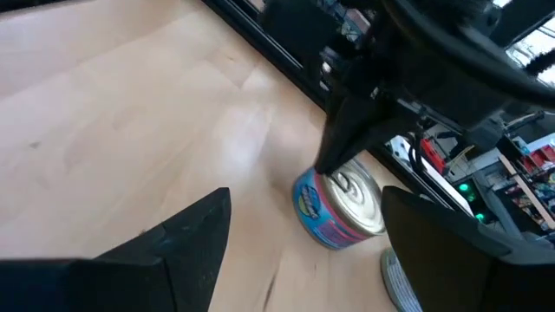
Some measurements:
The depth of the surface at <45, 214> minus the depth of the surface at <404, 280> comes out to -13.7cm.
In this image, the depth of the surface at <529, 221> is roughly 275.9cm.
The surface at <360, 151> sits 22.0cm from the camera.
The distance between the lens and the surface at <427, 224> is 7.7cm.
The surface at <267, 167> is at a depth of 25.8cm.
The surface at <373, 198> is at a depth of 25.6cm.
